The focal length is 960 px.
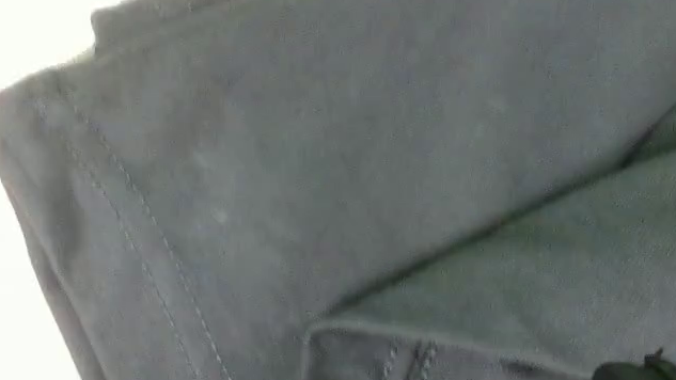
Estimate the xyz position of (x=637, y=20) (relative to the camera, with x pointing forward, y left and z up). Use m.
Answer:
(0.197, -0.060, 0.034)

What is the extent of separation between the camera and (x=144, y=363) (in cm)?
19.4

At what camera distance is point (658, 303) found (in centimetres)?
18.4

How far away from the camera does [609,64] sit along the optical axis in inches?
7.73

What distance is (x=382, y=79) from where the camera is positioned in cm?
19.2

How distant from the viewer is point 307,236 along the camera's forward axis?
191mm

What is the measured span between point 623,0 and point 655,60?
1.4 cm

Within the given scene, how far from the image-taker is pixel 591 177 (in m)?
0.198

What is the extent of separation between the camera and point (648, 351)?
183mm

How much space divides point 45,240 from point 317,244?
0.183 feet

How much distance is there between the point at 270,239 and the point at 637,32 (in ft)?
0.278

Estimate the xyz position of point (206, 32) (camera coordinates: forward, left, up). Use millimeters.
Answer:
(194, 27, 32)

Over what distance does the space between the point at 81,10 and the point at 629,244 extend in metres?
0.120

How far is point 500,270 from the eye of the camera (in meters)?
0.189

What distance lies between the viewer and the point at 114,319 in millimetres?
194

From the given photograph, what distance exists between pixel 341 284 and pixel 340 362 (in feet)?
0.050

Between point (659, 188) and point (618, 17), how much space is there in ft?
0.115

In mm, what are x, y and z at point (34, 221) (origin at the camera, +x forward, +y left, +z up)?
(195, 62, -6)
